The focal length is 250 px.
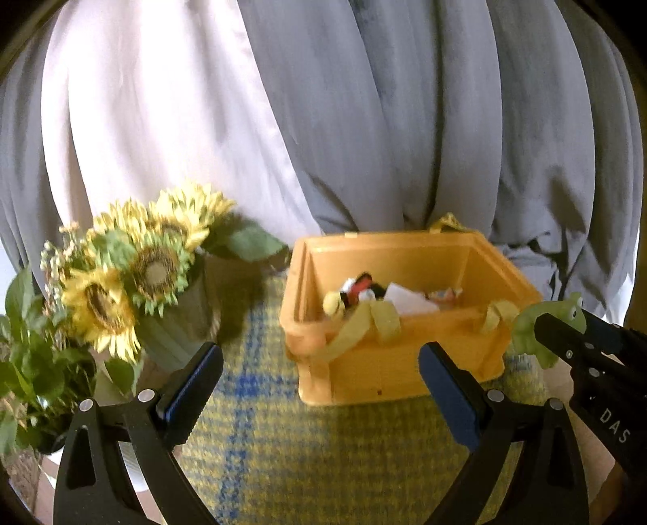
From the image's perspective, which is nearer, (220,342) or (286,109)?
(286,109)

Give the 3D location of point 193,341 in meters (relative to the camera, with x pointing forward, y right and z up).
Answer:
(0.276, -0.161, -0.085)

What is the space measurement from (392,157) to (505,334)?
0.268 meters

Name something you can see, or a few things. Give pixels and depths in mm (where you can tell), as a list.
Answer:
- green frog [526,327]
- checked cloth [316,456]: 223 mm
- orange crate [404,364]: 253 mm

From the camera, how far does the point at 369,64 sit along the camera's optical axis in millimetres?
214

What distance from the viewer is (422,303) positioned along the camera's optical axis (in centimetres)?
28.6

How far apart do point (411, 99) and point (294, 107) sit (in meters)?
0.156

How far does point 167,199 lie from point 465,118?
389mm

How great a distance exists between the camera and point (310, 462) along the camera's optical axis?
217 mm

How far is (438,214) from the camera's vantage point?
1.133 feet

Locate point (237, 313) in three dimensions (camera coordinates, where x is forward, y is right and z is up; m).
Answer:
(0.416, -0.148, -0.070)

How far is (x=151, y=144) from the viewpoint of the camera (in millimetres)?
273

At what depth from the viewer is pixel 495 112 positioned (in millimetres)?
224

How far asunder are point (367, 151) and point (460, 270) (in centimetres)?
24.5

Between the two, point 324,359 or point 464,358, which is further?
point 464,358

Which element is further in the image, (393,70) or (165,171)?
(165,171)

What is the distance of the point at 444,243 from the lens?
350 mm

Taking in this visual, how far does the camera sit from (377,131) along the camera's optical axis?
266 mm
